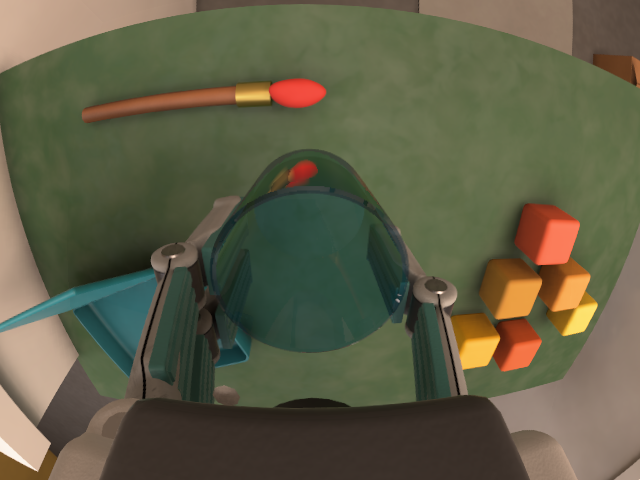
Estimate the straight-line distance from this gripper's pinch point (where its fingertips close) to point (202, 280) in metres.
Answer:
0.05

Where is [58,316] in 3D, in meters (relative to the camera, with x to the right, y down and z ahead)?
(-0.392, 0.115, 0.361)

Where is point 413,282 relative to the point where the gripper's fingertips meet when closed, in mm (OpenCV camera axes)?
(37, 6, -25)

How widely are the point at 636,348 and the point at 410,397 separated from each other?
50.0 cm

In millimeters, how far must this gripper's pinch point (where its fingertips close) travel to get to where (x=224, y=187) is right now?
188

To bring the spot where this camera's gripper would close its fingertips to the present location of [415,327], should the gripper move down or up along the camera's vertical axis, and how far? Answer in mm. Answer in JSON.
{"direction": "down", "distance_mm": 19}

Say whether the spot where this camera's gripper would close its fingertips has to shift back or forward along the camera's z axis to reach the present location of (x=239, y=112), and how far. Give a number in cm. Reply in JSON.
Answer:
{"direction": "forward", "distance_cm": 12.7}

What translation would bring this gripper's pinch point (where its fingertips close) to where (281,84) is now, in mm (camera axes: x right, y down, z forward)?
(-24, -125, 89)

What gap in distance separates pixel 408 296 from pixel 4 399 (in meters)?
0.44

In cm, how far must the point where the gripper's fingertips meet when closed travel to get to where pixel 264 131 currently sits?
17.7

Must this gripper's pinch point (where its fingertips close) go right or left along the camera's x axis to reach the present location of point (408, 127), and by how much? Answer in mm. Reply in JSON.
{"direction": "right", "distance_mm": 84}

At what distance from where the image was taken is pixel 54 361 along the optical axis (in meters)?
0.34

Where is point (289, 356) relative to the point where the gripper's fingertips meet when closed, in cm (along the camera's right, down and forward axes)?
(-3.4, 14.1, 26.1)

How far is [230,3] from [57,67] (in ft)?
2.79

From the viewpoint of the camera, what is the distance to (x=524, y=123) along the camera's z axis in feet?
0.88

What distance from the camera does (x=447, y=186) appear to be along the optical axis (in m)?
0.30

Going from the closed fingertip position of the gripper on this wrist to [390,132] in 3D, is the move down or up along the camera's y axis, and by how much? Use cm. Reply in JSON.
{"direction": "up", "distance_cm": 10.4}

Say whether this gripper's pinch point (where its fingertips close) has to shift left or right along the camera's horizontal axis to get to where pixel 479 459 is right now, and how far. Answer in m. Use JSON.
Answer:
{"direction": "right", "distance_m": 0.016}

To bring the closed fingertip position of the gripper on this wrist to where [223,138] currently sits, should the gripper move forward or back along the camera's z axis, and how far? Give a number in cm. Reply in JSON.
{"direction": "forward", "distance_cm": 13.7}

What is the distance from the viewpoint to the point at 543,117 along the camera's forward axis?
26.3cm
